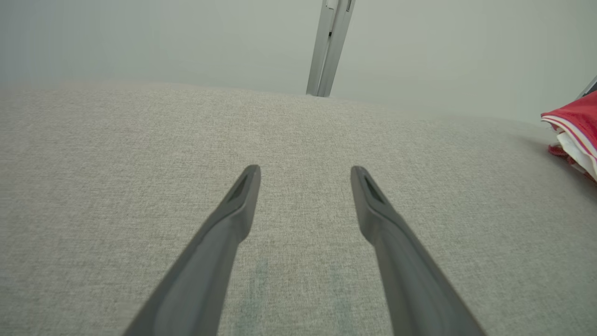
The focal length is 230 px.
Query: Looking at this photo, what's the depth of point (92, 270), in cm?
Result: 12.7 cm
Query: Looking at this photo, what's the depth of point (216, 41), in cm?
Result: 56.9 cm
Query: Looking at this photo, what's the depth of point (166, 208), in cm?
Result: 16.5 cm
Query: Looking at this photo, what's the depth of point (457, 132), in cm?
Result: 34.9 cm
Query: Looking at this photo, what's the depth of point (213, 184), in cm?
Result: 18.8 cm
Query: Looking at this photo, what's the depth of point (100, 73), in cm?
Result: 57.9 cm
